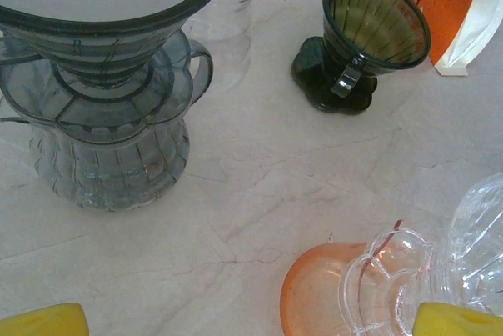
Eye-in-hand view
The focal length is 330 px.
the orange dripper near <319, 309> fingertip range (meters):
0.185
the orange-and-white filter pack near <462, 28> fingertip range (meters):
0.440
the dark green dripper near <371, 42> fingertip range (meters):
0.328
